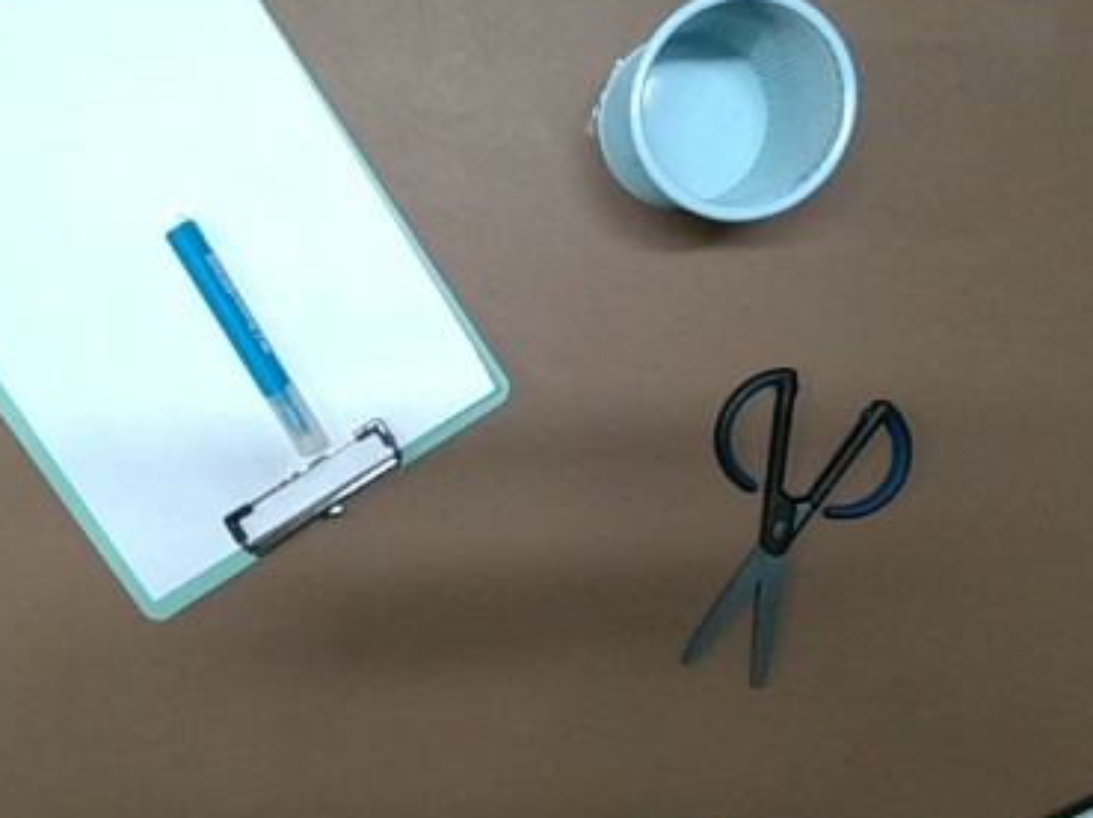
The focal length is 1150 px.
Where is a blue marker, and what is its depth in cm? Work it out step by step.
Position in the image: (226, 303)
Edge pixels: (178, 227), (316, 452)
Span in pixels = sqrt((316 - 178)^2 + (452 - 227)^2) = 264 px
Real span: about 12.8 cm
Depth = focal length * real span / span in pixels = 1150 * 12.8 / 264 = 55.8 cm
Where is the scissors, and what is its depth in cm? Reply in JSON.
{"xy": [786, 511], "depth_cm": 57.2}
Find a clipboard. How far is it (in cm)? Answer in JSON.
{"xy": [102, 93], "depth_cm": 54.9}
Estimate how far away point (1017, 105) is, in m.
0.540
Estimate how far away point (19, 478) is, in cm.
58.4
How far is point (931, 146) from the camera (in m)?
0.544
